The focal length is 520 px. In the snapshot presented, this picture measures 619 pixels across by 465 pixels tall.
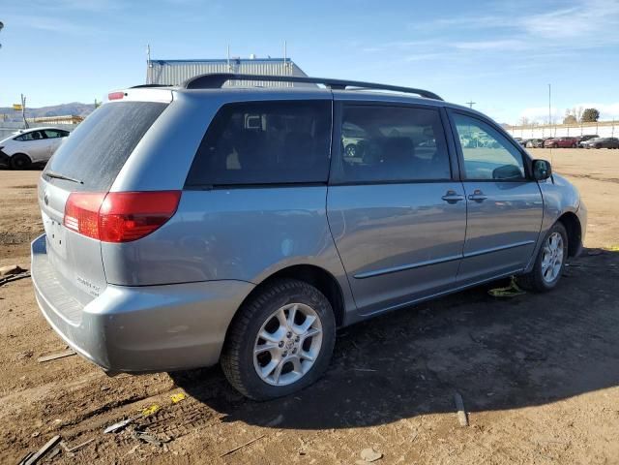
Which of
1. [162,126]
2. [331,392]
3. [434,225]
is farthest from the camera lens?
[434,225]

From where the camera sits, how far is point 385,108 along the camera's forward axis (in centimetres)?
372

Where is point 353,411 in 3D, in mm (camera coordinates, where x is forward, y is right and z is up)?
(3047, 258, -1046)

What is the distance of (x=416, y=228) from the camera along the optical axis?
369 cm

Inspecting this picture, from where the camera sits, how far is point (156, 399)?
3.15 meters

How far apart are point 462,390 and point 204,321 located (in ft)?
5.64

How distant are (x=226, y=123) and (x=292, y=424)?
172cm

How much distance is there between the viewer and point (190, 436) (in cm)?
280

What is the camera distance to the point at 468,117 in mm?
4367

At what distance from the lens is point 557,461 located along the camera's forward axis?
104 inches

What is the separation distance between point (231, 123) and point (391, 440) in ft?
6.36

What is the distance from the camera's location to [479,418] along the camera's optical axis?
9.86 feet

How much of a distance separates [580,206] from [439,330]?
2468 mm

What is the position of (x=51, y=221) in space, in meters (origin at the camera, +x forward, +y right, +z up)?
(3.09, -1.53, 0.07)

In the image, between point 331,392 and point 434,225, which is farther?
point 434,225

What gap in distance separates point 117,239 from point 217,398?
4.06ft

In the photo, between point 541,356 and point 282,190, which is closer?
point 282,190

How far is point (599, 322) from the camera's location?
4434 millimetres

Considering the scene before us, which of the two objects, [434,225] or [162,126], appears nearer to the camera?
[162,126]

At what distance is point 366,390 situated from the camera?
327 centimetres

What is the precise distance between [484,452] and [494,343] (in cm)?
145

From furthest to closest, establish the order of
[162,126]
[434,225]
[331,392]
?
[434,225]
[331,392]
[162,126]

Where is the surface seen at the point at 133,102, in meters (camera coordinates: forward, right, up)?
(3.06, -1.03, 0.77)
